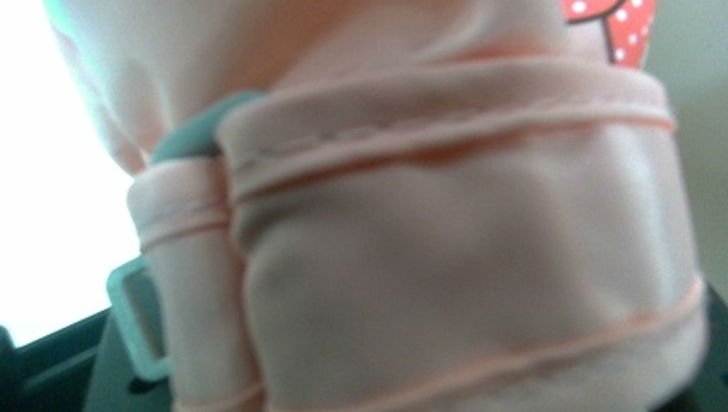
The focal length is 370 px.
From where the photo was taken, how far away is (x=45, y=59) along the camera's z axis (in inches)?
5.34

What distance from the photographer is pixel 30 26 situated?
13.5 centimetres
